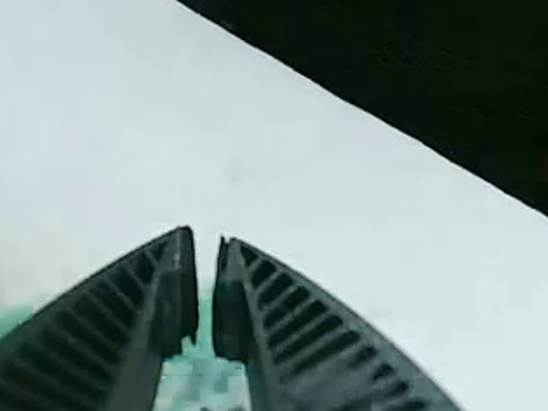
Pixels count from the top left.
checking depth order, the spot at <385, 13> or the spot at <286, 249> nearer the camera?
the spot at <286, 249>
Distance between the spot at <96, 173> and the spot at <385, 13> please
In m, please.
approximately 0.352 m
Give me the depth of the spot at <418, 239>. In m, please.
approximately 0.444 m
